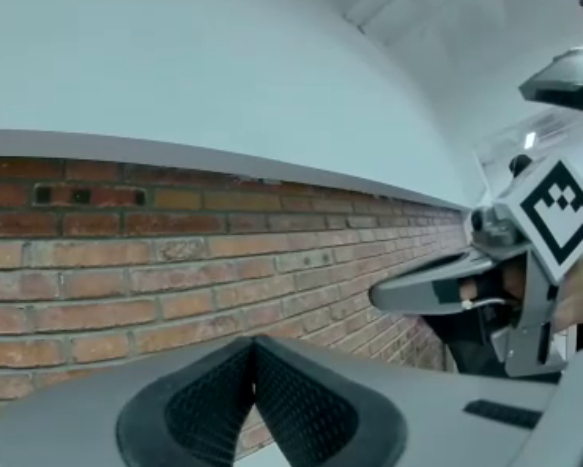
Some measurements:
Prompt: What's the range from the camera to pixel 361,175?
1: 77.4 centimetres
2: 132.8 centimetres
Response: 1

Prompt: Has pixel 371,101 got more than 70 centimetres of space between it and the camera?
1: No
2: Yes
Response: 2

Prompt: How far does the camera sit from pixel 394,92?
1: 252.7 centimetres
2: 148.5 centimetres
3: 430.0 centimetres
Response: 2

